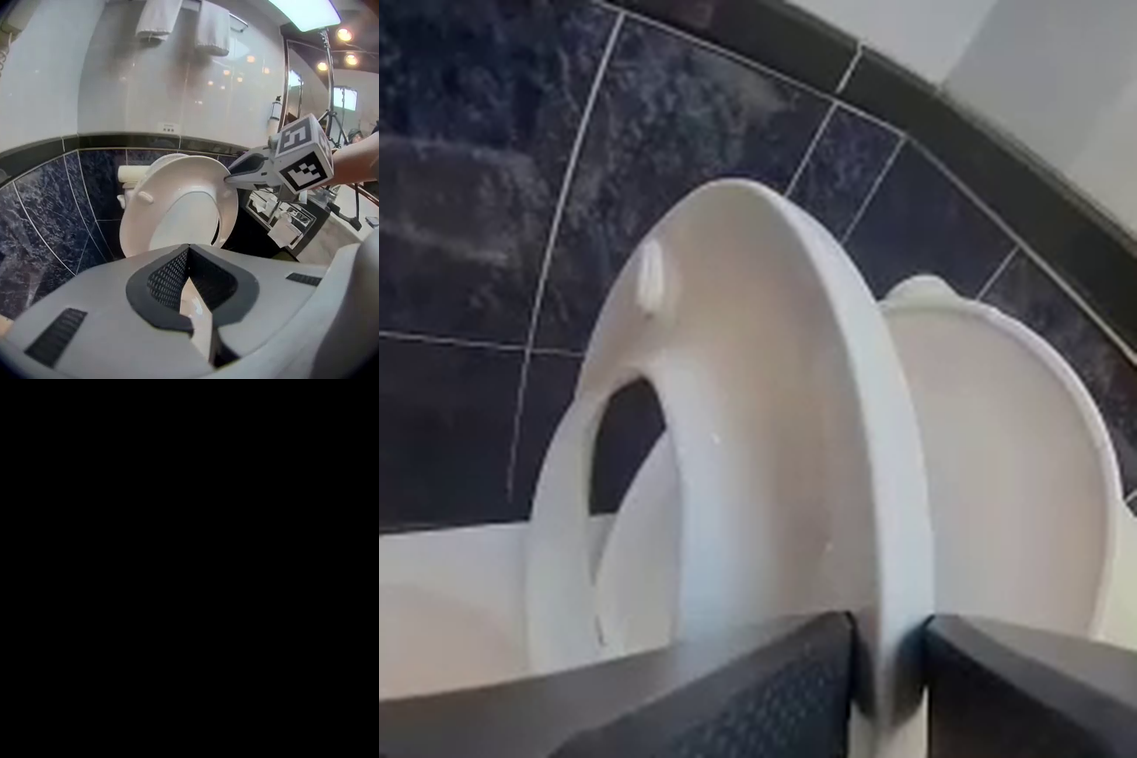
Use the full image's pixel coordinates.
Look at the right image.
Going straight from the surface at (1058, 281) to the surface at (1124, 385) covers 10.8 cm.
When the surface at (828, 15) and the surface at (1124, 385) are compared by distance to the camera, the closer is the surface at (1124, 385).
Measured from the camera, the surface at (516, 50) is 41.3 cm away.
